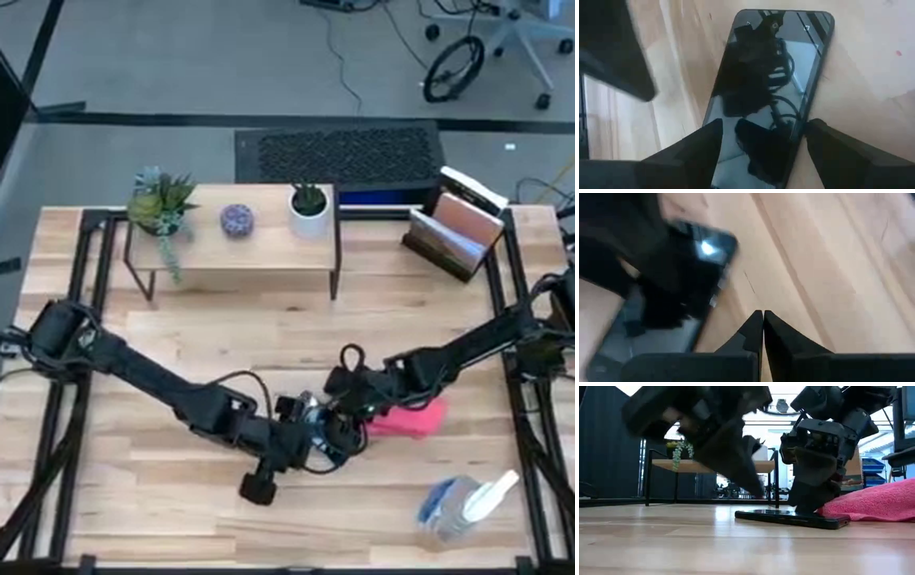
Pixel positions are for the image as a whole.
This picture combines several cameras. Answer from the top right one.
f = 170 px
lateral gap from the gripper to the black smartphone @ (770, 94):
right: 0.3cm
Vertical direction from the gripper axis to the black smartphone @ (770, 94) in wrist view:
up
